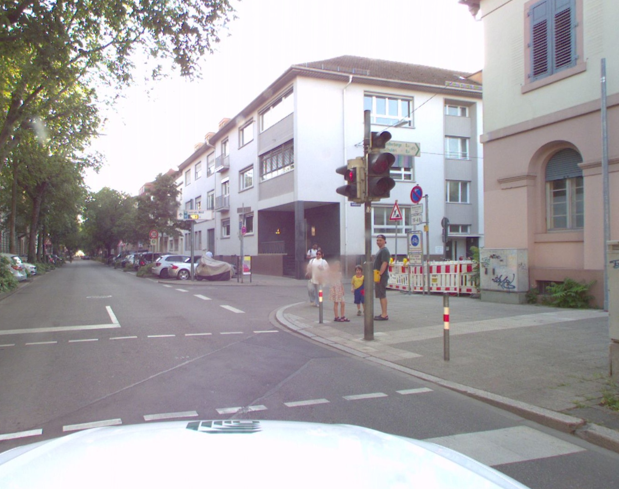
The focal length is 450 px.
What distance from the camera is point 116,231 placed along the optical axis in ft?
160

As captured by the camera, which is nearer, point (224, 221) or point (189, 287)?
point (189, 287)

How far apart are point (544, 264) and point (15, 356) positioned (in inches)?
483

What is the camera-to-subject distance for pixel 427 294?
15.8 meters

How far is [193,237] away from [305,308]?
34.0 metres

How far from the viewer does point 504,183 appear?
44.2 ft

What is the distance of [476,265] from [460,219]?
15.0m

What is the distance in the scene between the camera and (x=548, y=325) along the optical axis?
9.27 meters

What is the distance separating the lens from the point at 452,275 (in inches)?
607

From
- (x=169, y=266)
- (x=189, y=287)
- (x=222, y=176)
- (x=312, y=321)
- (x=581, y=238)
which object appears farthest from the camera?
(x=222, y=176)

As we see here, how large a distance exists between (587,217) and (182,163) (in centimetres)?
3880

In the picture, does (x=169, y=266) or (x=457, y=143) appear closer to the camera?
(x=169, y=266)

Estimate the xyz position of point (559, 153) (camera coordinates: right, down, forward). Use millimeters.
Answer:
(5968, -2224, 12755)

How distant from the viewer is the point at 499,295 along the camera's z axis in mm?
13132

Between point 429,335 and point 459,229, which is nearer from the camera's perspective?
point 429,335

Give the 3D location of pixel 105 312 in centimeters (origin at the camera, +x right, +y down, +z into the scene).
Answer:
(-507, 165, 1029)

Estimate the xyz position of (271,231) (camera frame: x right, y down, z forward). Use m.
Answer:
(-2.68, -0.86, 28.63)

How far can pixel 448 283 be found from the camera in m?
15.5

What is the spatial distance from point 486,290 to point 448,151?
678 inches

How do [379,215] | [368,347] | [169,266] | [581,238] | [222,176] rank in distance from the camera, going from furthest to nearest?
1. [222,176]
2. [379,215]
3. [169,266]
4. [581,238]
5. [368,347]

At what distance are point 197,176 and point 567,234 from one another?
34916 mm

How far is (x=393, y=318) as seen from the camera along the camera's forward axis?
10152mm

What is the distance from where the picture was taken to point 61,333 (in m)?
7.58
